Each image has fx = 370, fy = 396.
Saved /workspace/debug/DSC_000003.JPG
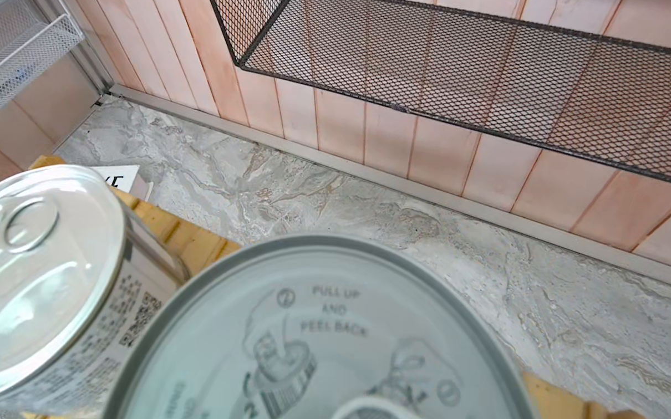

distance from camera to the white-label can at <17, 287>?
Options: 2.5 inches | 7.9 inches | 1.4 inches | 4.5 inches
4.5 inches

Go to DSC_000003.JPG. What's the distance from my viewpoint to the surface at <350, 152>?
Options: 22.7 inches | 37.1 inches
22.7 inches

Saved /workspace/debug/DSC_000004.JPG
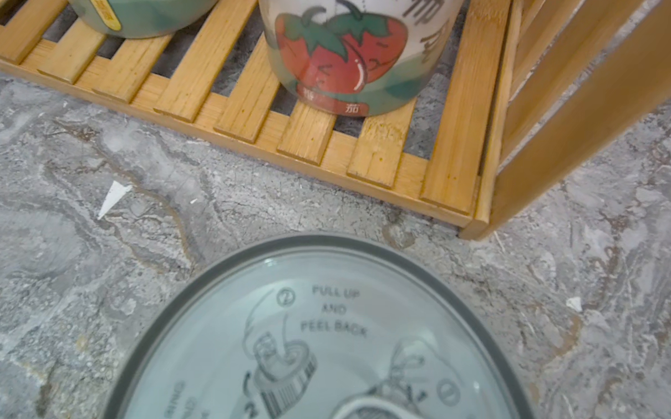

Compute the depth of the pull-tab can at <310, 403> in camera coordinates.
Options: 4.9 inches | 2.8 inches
2.8 inches

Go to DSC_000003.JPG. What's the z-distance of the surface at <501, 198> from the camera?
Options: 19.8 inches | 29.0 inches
19.8 inches

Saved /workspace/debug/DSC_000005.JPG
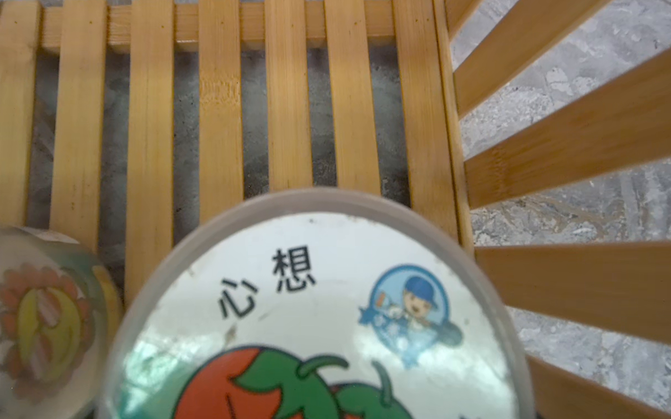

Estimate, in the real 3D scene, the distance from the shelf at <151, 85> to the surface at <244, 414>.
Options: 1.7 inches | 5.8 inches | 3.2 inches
5.8 inches

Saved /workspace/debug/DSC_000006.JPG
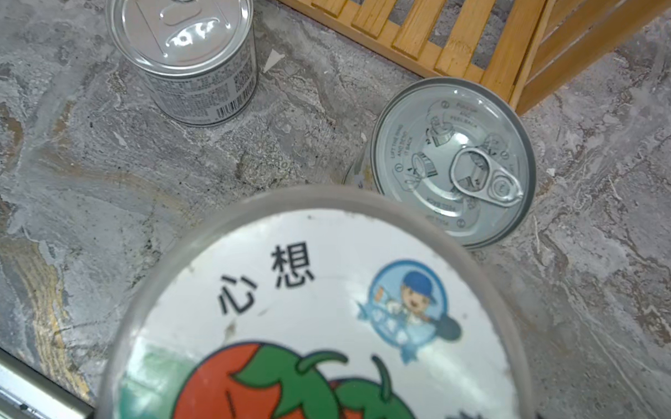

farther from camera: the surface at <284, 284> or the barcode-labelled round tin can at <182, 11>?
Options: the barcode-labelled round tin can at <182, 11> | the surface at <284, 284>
the barcode-labelled round tin can at <182, 11>

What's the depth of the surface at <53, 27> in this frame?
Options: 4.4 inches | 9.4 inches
9.4 inches

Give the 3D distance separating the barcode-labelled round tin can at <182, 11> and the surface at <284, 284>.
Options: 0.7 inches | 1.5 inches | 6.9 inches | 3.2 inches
6.9 inches

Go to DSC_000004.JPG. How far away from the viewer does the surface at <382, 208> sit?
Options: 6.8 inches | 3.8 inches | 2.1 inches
6.8 inches

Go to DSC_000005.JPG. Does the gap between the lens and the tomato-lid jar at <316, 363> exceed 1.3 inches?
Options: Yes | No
Yes

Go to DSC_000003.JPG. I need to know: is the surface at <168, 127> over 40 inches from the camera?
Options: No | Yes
No

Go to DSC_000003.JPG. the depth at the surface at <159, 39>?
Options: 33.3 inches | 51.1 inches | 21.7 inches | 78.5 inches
21.7 inches

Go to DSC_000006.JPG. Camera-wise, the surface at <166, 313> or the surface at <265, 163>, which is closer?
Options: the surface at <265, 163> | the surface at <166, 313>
the surface at <166, 313>

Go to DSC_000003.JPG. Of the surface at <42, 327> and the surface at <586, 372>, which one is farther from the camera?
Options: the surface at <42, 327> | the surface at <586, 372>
the surface at <586, 372>

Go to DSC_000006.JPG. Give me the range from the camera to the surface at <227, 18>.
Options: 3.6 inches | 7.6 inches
7.6 inches

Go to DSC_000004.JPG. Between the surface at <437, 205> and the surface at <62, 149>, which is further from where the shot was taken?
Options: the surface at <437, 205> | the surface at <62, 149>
the surface at <62, 149>

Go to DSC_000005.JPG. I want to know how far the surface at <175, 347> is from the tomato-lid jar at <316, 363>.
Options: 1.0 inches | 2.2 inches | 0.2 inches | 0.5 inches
1.0 inches

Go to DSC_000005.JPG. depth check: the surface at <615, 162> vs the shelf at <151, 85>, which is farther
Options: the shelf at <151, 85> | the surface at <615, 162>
the shelf at <151, 85>

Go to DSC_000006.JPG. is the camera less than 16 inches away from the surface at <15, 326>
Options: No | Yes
Yes

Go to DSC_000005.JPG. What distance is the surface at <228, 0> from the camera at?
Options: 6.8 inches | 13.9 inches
6.8 inches

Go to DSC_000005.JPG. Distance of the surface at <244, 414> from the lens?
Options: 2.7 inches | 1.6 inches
2.7 inches

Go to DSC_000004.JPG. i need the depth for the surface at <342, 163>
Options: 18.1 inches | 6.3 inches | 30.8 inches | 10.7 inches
6.3 inches

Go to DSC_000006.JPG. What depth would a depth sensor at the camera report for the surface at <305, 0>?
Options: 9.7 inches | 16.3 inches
9.7 inches

